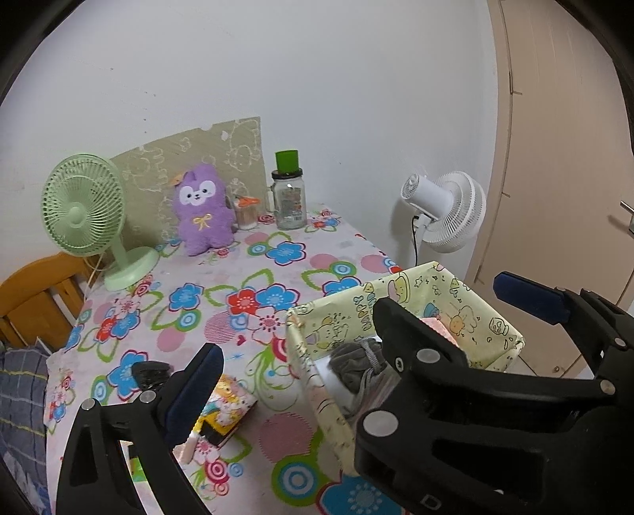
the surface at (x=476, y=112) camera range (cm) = 71.0
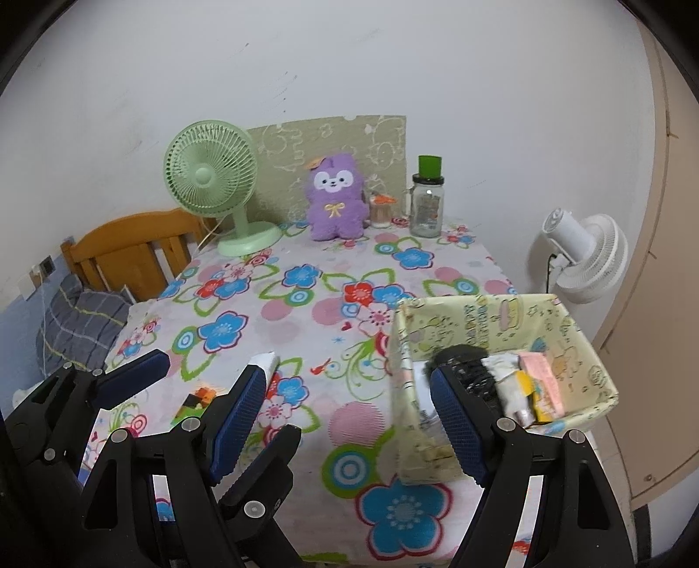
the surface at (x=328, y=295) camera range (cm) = 43.6
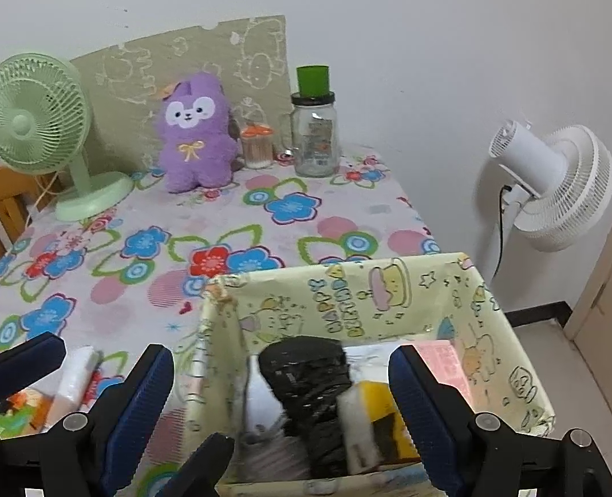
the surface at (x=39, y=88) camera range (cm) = 36.9
